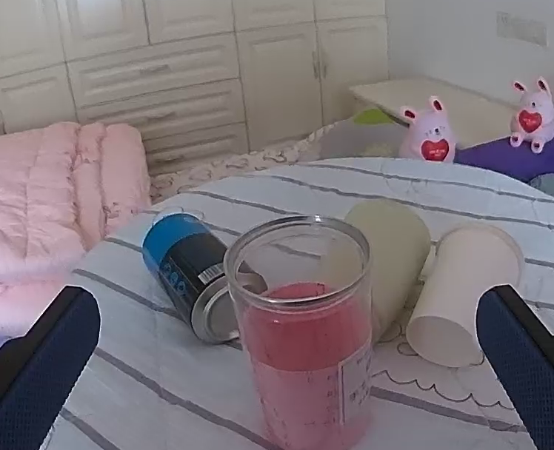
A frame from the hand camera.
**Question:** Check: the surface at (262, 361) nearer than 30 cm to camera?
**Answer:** Yes

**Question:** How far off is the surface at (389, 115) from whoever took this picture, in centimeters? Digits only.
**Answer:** 157.2

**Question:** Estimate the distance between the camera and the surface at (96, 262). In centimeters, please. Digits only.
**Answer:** 44.7

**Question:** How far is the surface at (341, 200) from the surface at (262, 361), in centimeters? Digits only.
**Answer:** 33.0

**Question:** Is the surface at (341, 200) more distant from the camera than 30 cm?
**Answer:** Yes

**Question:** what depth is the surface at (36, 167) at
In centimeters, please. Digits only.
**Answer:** 114.1

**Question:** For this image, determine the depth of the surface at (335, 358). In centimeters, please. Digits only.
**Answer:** 20.4

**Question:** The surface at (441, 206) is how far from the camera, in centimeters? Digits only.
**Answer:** 47.8

